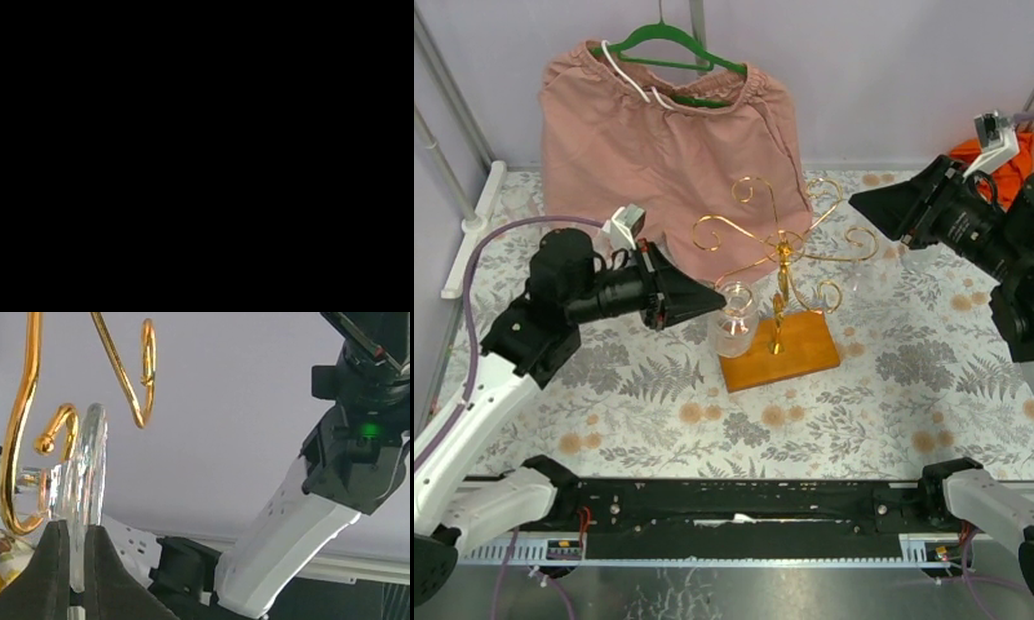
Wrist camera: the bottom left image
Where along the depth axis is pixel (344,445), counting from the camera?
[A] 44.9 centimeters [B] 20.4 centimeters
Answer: A
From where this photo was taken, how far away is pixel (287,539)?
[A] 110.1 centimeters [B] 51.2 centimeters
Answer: B
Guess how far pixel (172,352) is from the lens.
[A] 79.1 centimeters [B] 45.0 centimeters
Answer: A
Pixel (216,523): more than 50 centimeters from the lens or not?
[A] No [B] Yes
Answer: B
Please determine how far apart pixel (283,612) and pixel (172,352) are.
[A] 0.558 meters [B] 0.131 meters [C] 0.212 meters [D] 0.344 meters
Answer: A
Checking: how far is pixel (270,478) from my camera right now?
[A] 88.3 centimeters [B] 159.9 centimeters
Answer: A
